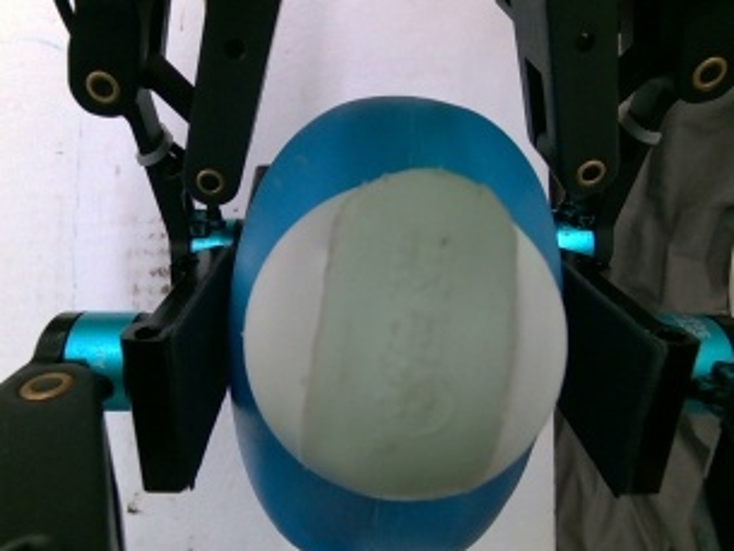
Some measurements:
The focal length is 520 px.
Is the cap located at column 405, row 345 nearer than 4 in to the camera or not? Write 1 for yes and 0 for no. 1
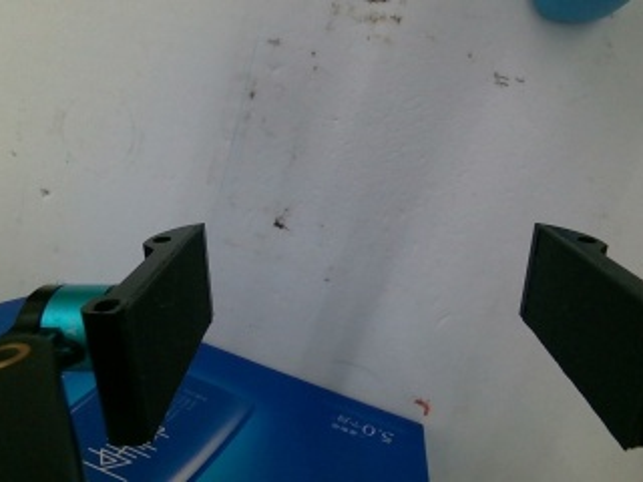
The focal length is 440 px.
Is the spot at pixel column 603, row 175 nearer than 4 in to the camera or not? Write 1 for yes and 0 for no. 0
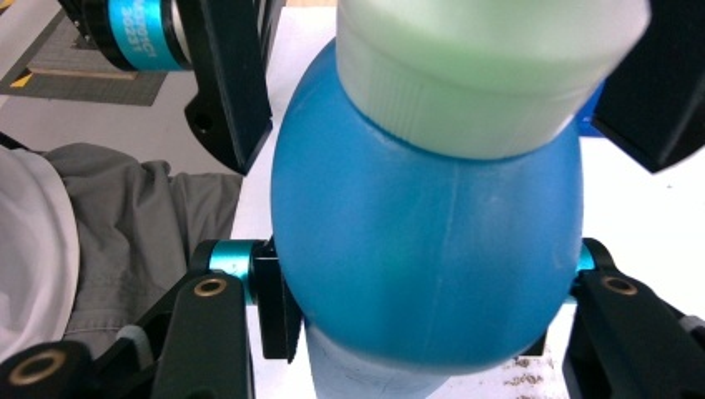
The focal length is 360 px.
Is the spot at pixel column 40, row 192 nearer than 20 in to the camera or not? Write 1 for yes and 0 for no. 1
